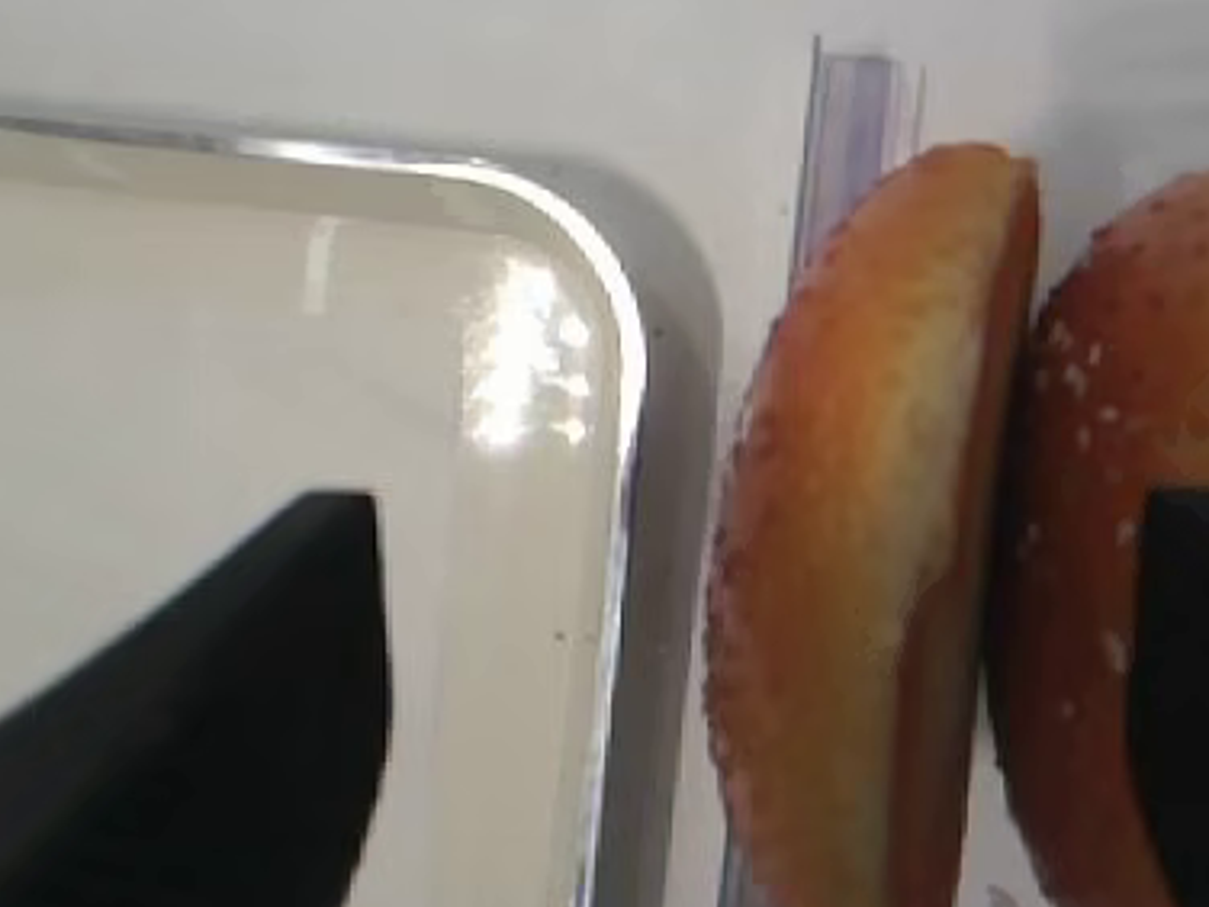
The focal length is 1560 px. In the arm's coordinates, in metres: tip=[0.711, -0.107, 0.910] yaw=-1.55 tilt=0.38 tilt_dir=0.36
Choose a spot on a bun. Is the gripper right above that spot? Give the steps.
Bun: pixel (840, 638)
Going straight down, the gripper lands at: (786, 533)
Gap right in the image ~ 0.006 m
Gap up in the image ~ -0.008 m
Image right, in the arm's axes = (cos(yaw), sin(yaw)) = (cos(-1.55), sin(-1.55)) = (0.021, -1.000)
Image up, in the arm's axes = (-sin(yaw), cos(yaw)) = (1.000, 0.021)
Move = gap right * image right + gap up * image up = 0.006 * (0.021, -1.000) + (-0.008) * (1.000, 0.021) = (-0.008, -0.006) m
New position = tip + move = (0.711, -0.107) + (-0.008, -0.006) = (0.703, -0.113) m
Distance to move = sqrt((-0.008)**2 + (-0.006)**2) = 0.010 m
Lined up (within 0.02 m)? 0.010 < 0.02, so yes
